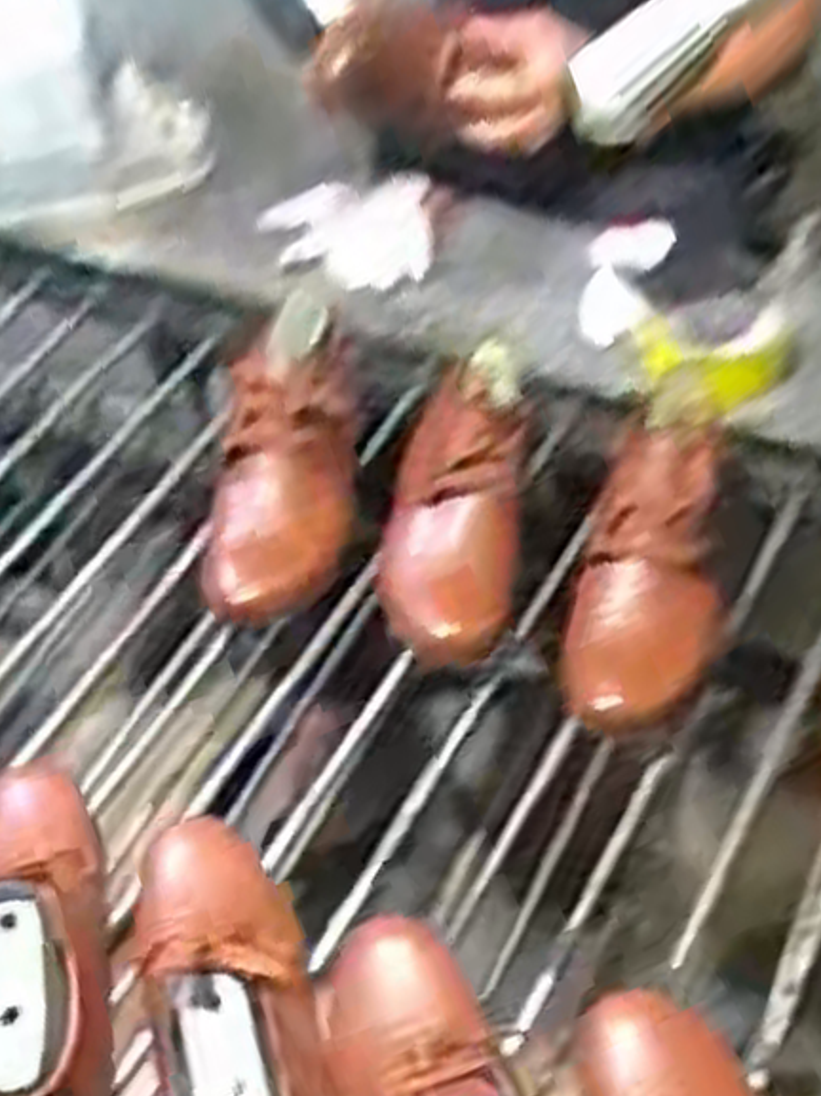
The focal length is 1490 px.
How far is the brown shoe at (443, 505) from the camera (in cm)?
108.6
